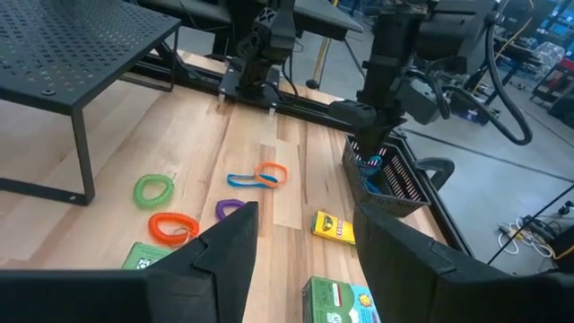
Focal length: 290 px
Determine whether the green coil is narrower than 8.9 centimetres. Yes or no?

Yes

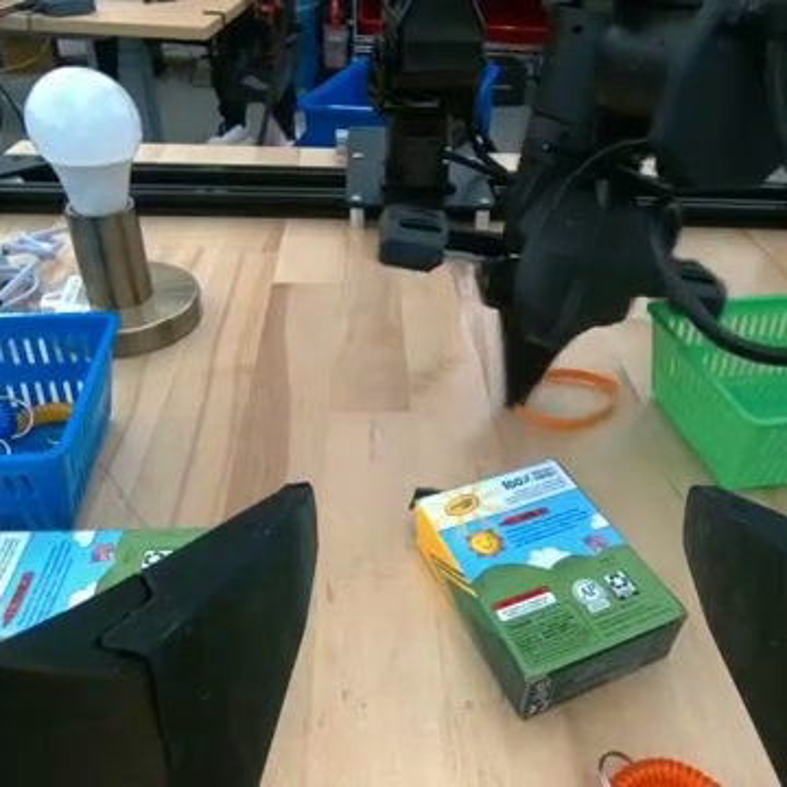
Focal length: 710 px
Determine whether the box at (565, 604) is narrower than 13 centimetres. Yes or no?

Yes

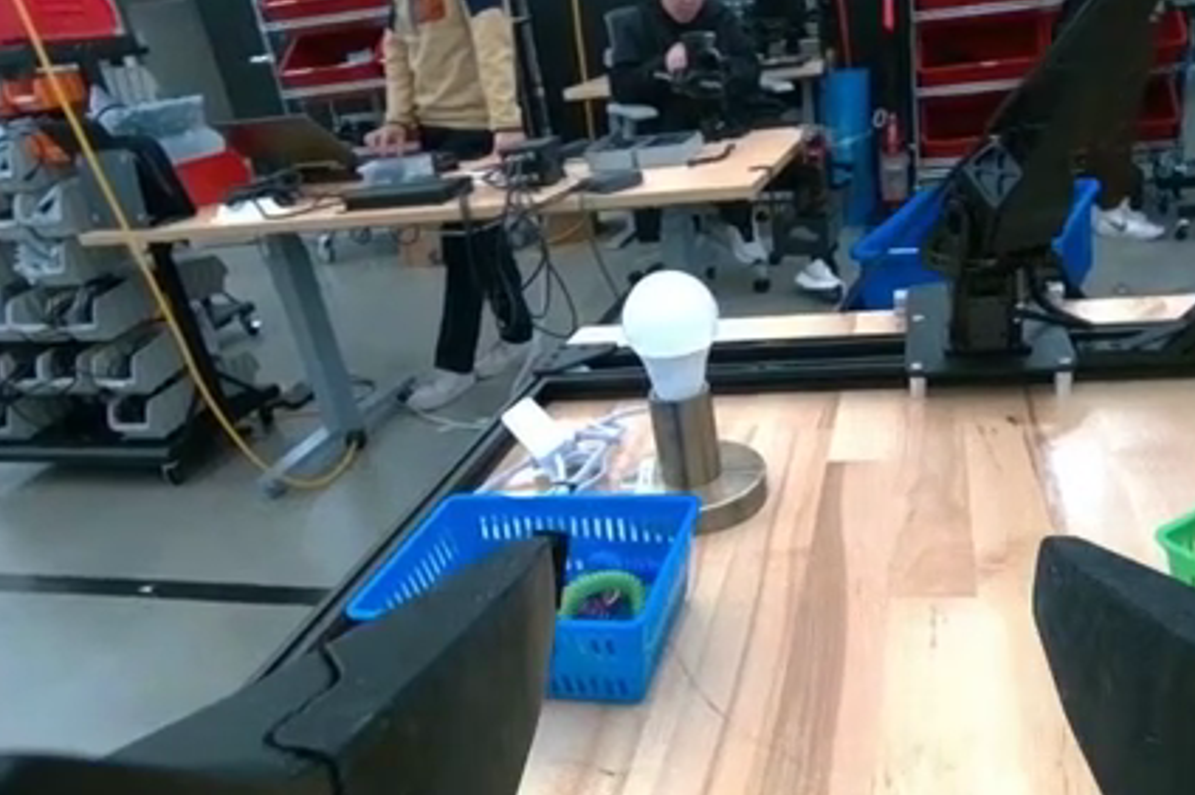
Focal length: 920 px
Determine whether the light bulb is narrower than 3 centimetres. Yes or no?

No

